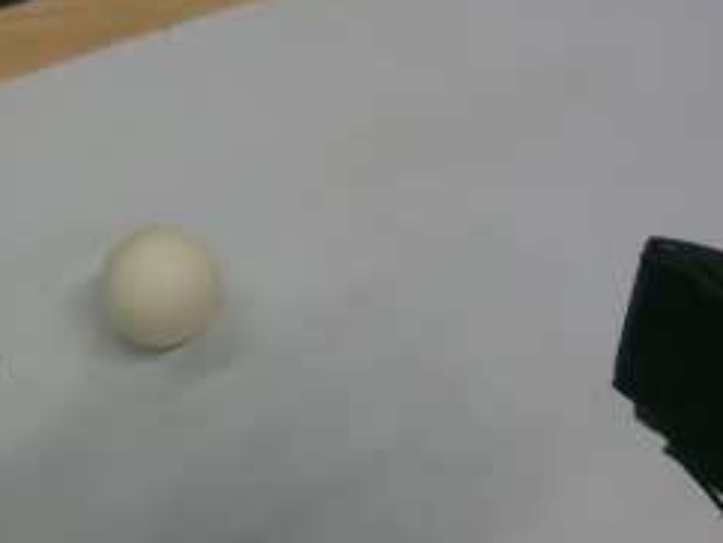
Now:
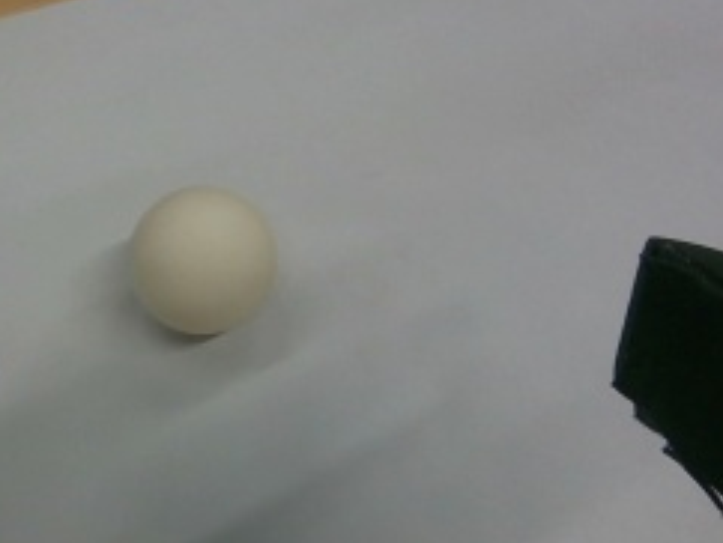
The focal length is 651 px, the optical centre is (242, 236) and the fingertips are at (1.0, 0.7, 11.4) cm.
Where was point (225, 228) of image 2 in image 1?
[178, 258]
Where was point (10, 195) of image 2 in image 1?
out of view
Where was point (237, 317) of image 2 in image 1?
[192, 331]
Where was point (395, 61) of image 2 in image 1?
[336, 106]
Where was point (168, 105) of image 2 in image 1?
[134, 156]
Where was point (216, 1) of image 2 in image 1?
[176, 62]
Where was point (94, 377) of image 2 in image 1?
[73, 389]
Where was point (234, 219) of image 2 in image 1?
[185, 250]
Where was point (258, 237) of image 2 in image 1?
[206, 264]
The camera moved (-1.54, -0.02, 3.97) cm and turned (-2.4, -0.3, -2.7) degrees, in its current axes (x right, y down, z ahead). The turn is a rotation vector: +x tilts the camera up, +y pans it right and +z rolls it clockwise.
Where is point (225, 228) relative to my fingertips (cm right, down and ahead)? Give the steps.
Match in image 1: (178, 258)
Lens distortion: small
Without the rotation = (178, 258) rotated by (2.4, 0.3, 2.7) degrees = (181, 228)
Shift in x = 181 - 225 = -44 px
Pixels from centre = 181 - 242 = -61 px
Depth = (focal length · move right - pixels from centre · move ahead) / shift = (651 · (-1.54) - (-61) · 3.97) / (-44) = (-1002.54 - (-242.17)) / (-44) = -760.37 / (-44) = 17.3 cm
Right of the camera = (x - centre x) · depth / focal length = (225 - 242) · 17.3 / 651 = -0.5 cm
Down from the camera = (y - centre y) · depth / focal length = (228 - 236) · 17.3 / 651 = -0.2 cm
Offset = (right, down, depth) - fingertips = (-0.5, -0.2, 17.3) - (1.0, 0.7, 11.4) = (-1.5, -0.9, 5.9) cm
Would the fingertips close on that exact spot? no
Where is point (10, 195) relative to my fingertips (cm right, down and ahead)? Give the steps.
Match in image 1: out of view, so can't triangulate
Estimated depth ≈ 21.2 cm
Right of the camera = (x - centre x) · depth / focal length = (10 - 242) · 21.2 / 651 = -7.6 cm
Down from the camera = (y - centre y) · depth / focal length = (195 - 236) · 21.2 / 651 = -1.3 cm
Offset = (right, down, depth) - fingertips = (-7.6, -1.3, 21.2) - (1.0, 0.7, 11.4) = (-8.6, -2.0, 9.8) cm
Would the fingertips close on that exact spot? no
